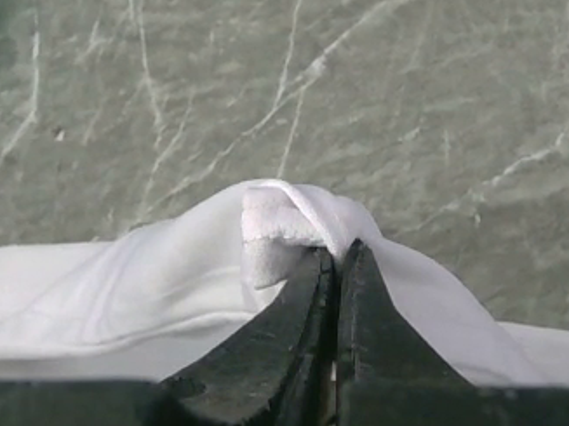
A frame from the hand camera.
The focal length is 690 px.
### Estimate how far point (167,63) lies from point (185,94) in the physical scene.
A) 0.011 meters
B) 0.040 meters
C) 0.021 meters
B

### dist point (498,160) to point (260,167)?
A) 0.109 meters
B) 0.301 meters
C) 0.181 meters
C

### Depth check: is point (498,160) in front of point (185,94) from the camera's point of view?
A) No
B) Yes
B

